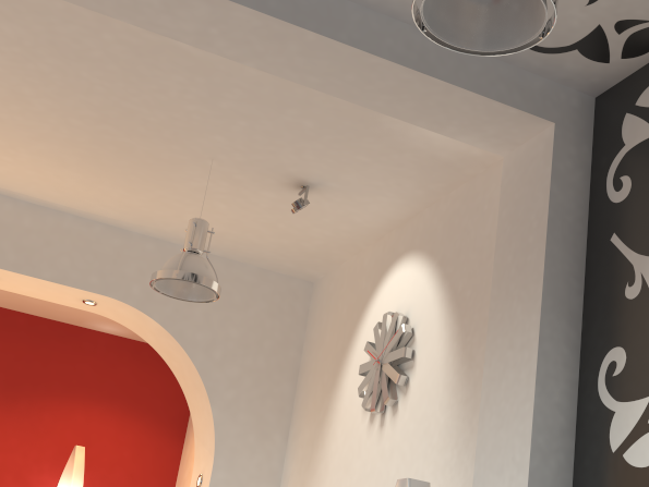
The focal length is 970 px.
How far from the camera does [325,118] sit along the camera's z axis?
484 centimetres

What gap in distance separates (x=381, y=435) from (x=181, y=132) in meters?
2.00

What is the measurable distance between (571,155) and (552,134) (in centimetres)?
12

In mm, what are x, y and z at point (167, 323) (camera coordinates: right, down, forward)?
(-1081, 549, 6664)

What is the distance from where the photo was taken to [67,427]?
358 inches

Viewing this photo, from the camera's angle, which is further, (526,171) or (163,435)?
(163,435)

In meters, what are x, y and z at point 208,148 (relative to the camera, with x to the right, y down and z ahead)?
(-0.64, -0.52, 5.36)

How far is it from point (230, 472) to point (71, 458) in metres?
2.88

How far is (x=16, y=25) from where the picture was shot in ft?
14.7

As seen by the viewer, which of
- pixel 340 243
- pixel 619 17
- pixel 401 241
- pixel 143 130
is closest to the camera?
pixel 619 17

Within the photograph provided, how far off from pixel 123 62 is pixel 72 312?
15.7 ft

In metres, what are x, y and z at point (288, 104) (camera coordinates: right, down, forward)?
(-0.18, -0.68, 4.76)

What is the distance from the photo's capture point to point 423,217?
5.66m

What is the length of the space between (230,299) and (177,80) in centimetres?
249

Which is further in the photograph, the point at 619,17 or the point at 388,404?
the point at 388,404

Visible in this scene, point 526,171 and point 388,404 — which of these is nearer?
point 526,171

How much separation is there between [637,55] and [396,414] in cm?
233

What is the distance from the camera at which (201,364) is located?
667 cm

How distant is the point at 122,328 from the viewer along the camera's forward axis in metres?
9.26

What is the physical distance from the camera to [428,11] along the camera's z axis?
8.64 ft

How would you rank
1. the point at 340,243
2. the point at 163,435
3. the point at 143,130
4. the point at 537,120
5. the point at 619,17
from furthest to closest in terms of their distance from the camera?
the point at 163,435, the point at 340,243, the point at 143,130, the point at 537,120, the point at 619,17

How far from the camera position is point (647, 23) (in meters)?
3.76

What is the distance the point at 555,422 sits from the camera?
3727mm
